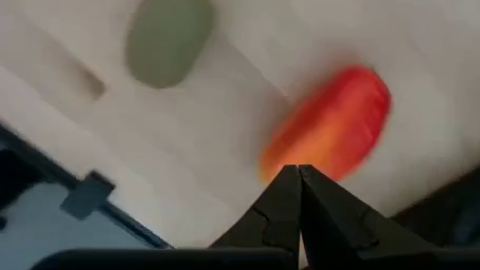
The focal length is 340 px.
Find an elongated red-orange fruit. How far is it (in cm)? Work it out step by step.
Pixel: (326, 138)
Opposite edges: (299, 108), (359, 162)
Size in pixels = sqrt((359 - 299)^2 + (162 - 108)^2) = 81 px
Real size ≈ 5.7 cm
Depth = focal length * real size / size in pixels = 340 * 5.7 / 81 = 23.9 cm
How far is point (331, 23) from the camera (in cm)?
23.5
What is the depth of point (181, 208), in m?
0.312
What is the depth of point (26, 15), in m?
0.233
